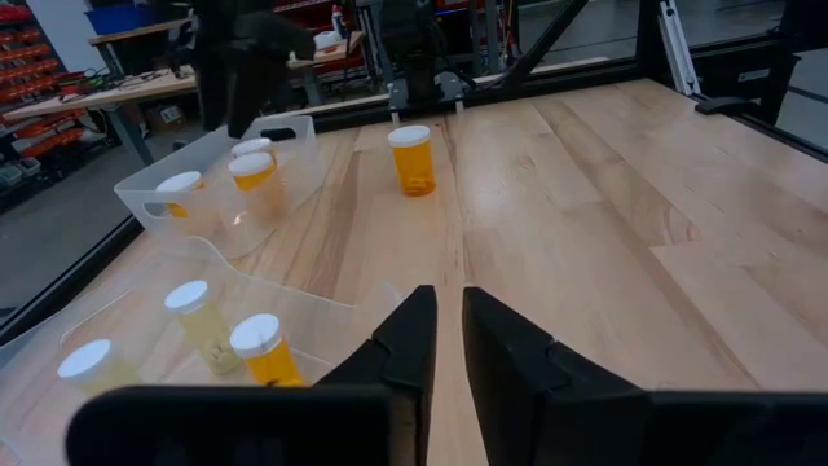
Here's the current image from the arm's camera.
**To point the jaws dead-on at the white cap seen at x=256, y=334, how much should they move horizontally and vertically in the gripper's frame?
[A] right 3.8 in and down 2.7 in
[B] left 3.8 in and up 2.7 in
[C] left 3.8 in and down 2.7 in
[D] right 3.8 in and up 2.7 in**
C

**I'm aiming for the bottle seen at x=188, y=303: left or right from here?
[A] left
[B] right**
A

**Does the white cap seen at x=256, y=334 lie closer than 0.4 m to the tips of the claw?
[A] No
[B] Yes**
B

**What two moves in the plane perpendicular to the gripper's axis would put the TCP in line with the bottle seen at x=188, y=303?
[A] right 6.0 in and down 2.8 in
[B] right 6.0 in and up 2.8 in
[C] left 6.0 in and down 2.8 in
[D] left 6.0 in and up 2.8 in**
C

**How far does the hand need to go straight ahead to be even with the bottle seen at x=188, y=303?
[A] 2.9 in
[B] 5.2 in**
B

